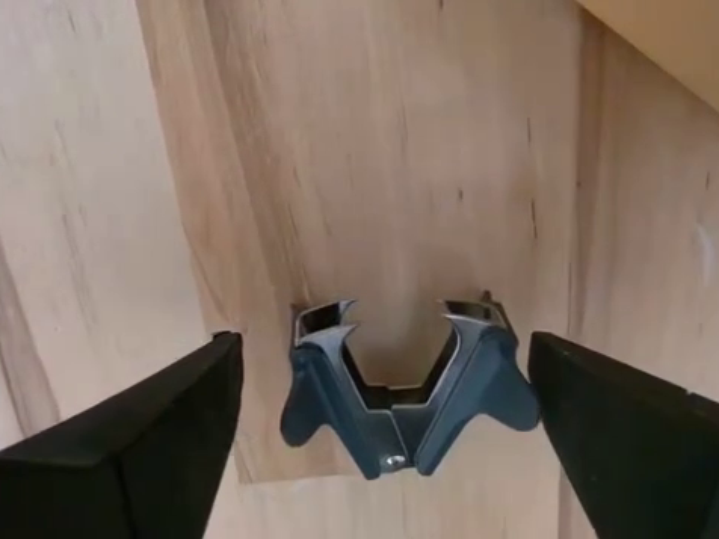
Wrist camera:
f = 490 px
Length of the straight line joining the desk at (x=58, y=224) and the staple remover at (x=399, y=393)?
9.1 centimetres
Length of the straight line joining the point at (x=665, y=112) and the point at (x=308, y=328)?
9.5 centimetres
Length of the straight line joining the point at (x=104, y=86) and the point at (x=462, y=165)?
8.2 centimetres
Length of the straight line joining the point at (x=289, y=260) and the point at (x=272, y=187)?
1.8 centimetres
